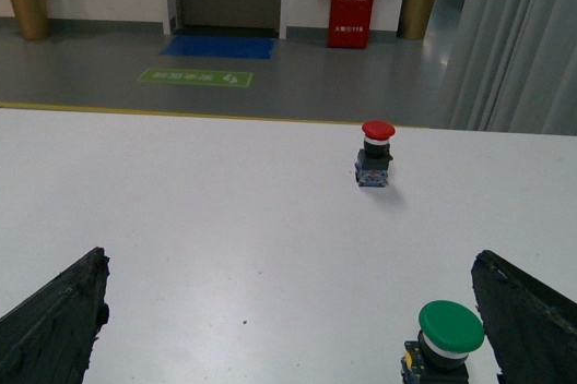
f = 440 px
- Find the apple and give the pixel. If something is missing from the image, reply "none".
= none
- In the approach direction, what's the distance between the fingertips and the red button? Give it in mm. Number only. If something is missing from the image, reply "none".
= 364
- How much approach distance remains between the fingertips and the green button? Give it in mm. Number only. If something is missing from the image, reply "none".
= 88
